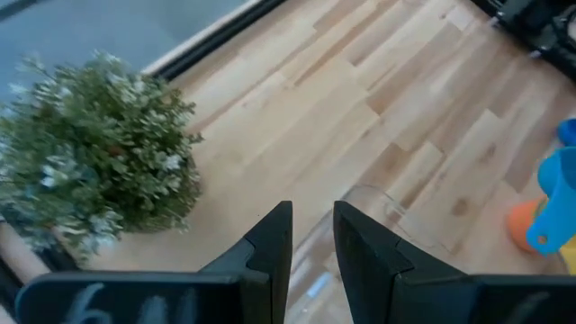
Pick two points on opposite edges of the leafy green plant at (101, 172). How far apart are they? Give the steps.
True span ≈ 15.8 cm
Endpoints: (101, 52), (101, 244)
Apparent span = 244 − 52 = 192 px
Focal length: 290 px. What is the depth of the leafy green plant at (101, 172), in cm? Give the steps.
Distance = focal length × true span ÷ apparent span = 290 × 15.8 ÷ 192 = 23.9 cm
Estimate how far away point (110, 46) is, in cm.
139.3
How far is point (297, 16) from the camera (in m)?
0.537
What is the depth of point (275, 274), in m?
0.061
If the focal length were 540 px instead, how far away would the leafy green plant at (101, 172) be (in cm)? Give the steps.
Distance = focal length × true span ÷ apparent span = 540 × 15.8 ÷ 192 = 44.4 cm
